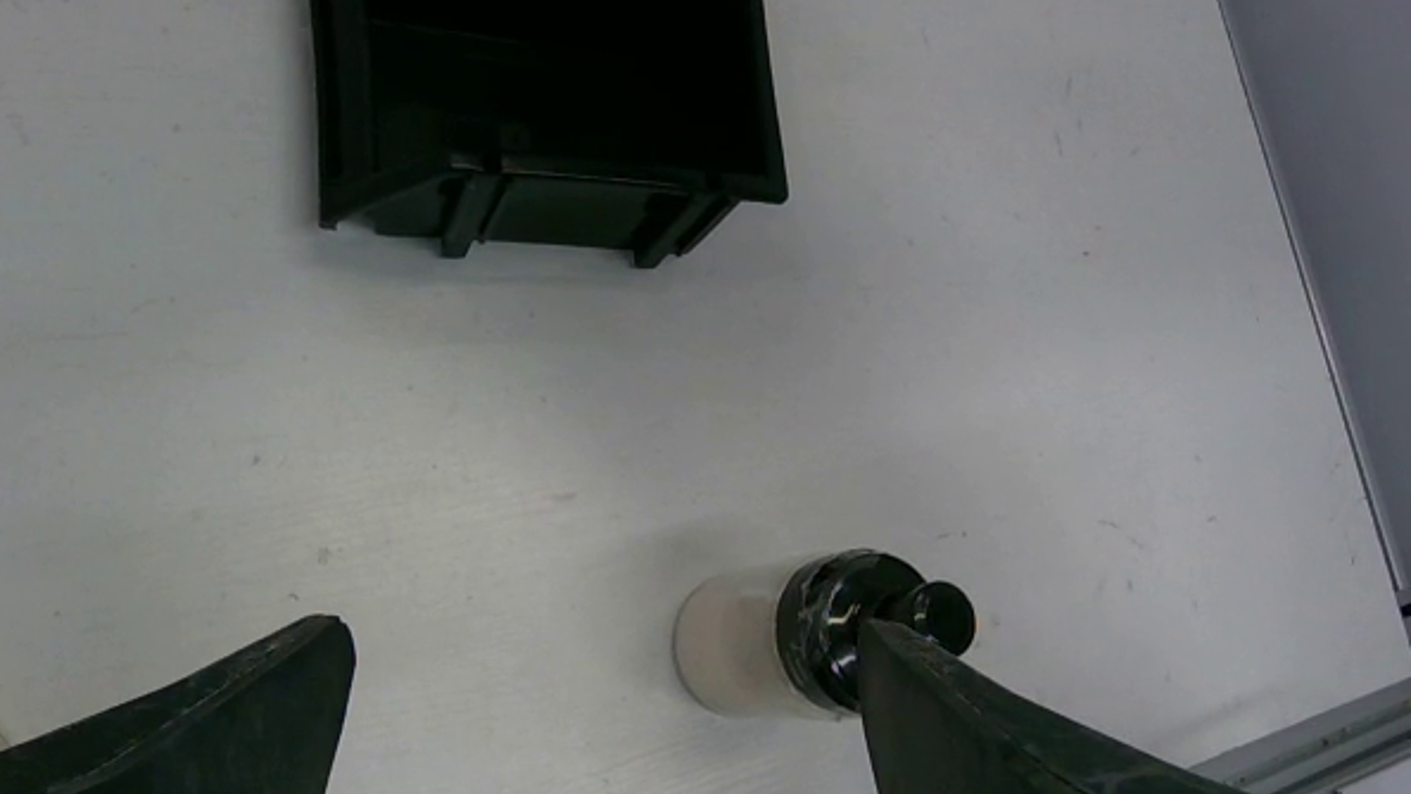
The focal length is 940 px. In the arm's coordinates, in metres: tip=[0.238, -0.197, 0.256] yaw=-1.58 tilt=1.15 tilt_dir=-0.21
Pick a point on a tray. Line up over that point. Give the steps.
Tray: at (545, 181)
Spot straight below the gripper: (379, 700)
Offset right in the image ≈ 0.036 m
Offset up in the image ≈ 0.185 m
Image right, in the arm's axes = (cos(yaw), sin(yaw)) = (cos(-1.58), sin(-1.58)) = (-0.009, -1.000)
Image up, in the arm's axes = (-sin(yaw), cos(yaw)) = (1.000, -0.009)
Move = offset right × image right + offset up × image up = 0.036 × (-0.009, -1.000) + 0.185 × (1.000, -0.009) = (0.185, -0.038) m
Goal = tip + move = (0.238, -0.197) + (0.185, -0.038) = (0.423, -0.235) m
Length of the move = √(0.185² + (-0.038)²) = 0.189 m
Lined up before moving (within 0.02 m)? 0.189 ≥ 0.02, so no
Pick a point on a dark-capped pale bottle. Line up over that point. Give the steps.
Dark-capped pale bottle: at (806, 640)
Spot straight below the gripper: (379, 700)
Offset right in the image ≈ 0.127 m
Offset up in the image ≈ 0.018 m
Image right, in the arm's axes = (cos(yaw), sin(yaw)) = (cos(-1.58), sin(-1.58)) = (-0.009, -1.000)
Image up, in the arm's axes = (-sin(yaw), cos(yaw)) = (1.000, -0.009)
Move = offset right × image right + offset up × image up = 0.127 × (-0.009, -1.000) + 0.018 × (1.000, -0.009) = (0.017, -0.127) m
Goal = tip + move = (0.238, -0.197) + (0.017, -0.127) = (0.255, -0.324) m
Length of the move = √(0.017² + (-0.127)²) = 0.128 m
Lined up before moving (within 0.02 m)? 0.128 ≥ 0.02, so no
